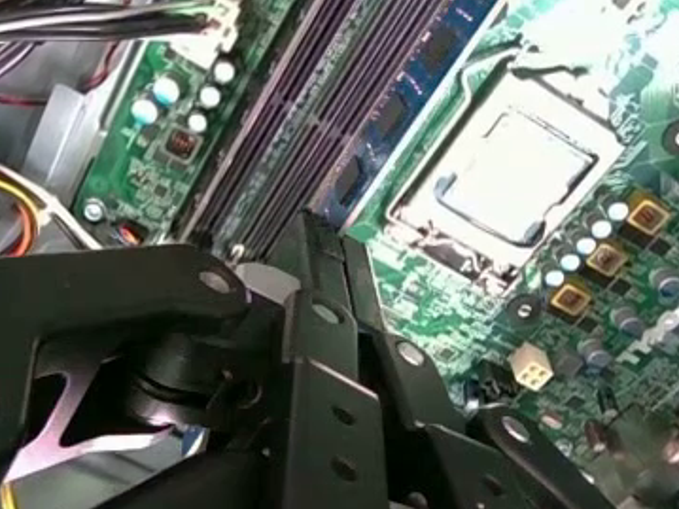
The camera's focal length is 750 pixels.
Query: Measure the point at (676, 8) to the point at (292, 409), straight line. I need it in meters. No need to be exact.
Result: It comes to 0.19 meters.
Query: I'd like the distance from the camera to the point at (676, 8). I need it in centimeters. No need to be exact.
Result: 22 centimeters or so.
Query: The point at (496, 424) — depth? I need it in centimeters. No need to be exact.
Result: About 12 centimeters from the camera.
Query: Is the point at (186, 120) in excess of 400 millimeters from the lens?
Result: no
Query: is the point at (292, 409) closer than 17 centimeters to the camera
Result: yes
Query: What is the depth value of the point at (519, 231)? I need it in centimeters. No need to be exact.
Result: The camera is 25 centimeters from the point at (519, 231).
